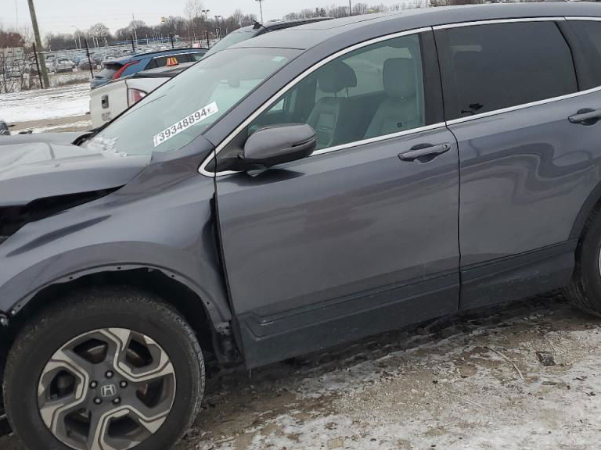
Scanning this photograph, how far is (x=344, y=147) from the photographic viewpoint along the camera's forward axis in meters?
3.32

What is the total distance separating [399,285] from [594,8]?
2077mm

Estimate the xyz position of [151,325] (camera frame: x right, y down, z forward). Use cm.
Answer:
(-62, 42, 291)

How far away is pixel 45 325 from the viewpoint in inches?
109

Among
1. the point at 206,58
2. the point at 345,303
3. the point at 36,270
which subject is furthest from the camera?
the point at 206,58

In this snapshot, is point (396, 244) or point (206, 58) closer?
point (396, 244)

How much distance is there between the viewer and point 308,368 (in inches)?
154

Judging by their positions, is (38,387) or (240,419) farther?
(240,419)

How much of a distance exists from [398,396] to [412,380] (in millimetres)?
177

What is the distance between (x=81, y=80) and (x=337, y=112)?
128 ft

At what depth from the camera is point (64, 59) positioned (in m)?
57.1

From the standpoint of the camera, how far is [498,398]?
3.43m

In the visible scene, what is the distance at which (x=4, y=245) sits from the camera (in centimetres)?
283

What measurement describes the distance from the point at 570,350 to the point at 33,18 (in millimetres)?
32274

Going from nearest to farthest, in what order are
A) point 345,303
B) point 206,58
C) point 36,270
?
point 36,270 → point 345,303 → point 206,58

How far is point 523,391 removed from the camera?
3475mm

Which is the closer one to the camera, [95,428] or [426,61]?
[95,428]

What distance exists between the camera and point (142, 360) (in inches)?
117

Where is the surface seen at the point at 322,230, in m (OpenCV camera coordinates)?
(0.10, 0.03, 3.18)

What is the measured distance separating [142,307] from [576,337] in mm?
2519

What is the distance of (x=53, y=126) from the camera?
16444mm

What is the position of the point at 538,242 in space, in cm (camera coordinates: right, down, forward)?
(126, 9, 375)

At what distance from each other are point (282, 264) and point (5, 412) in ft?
4.32
